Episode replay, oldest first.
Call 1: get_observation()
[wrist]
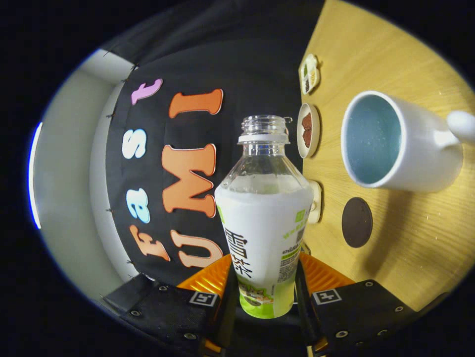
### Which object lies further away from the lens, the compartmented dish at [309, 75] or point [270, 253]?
the compartmented dish at [309, 75]

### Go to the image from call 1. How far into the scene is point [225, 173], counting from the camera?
0.688 meters

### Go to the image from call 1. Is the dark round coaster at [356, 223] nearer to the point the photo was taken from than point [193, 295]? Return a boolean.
false

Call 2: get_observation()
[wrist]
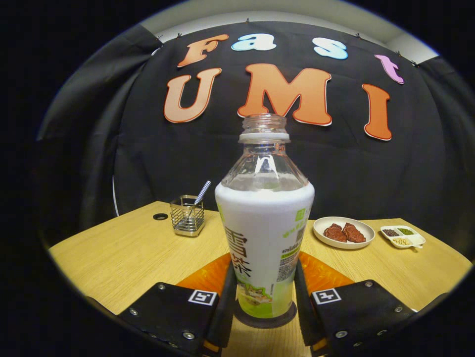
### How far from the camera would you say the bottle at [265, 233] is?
0.077 meters

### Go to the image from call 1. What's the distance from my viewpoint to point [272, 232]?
0.076 meters

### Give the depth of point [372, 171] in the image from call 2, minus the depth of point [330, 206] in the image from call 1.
0.127 meters

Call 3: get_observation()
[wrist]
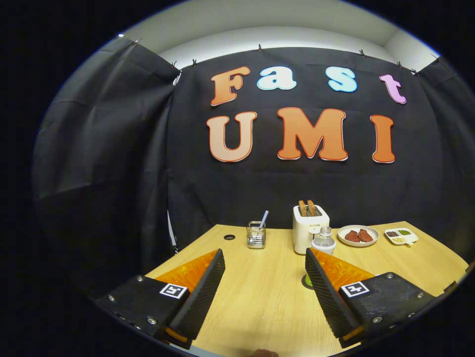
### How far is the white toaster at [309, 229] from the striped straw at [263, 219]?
0.222 meters

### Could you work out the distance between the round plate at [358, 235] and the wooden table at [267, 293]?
0.479 meters

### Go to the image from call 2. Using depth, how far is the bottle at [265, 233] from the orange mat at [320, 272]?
0.063 meters

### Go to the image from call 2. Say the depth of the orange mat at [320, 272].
0.085 meters

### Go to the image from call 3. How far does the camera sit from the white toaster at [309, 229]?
0.464 meters

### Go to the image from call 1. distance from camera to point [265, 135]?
0.087 meters

